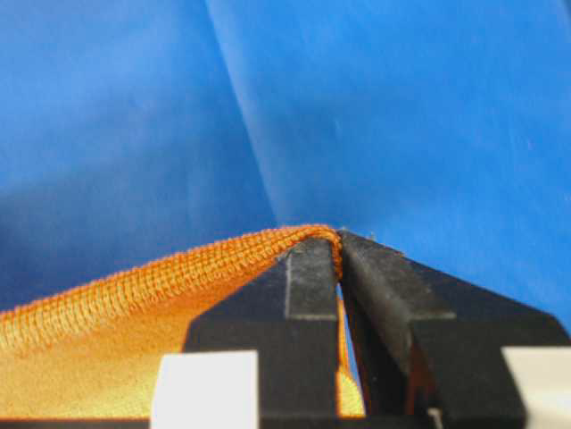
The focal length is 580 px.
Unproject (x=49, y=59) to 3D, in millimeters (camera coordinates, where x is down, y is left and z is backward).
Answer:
(-69, 98, -243)

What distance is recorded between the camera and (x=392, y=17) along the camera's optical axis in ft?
0.919

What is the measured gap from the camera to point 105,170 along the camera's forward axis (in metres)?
0.241

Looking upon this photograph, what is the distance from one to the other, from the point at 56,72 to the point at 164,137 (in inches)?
2.04

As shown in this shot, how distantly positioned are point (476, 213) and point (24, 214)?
19.8cm

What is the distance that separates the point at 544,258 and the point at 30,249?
0.752 ft

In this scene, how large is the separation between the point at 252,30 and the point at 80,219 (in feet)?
0.373

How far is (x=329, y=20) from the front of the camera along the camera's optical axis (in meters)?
0.274

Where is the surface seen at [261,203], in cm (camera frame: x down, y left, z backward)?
(-0.8, 0.9, -25.2)

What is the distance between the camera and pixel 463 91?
281 mm

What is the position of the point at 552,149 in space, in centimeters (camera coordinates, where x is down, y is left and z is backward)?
(-3.6, -13.4, -28.6)

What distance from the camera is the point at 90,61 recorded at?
0.810ft

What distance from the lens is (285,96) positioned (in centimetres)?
26.3

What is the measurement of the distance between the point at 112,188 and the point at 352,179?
0.343ft

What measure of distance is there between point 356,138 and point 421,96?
40mm

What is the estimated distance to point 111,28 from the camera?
0.251 metres

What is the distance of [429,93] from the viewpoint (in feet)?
0.911

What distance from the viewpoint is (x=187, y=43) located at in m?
0.257
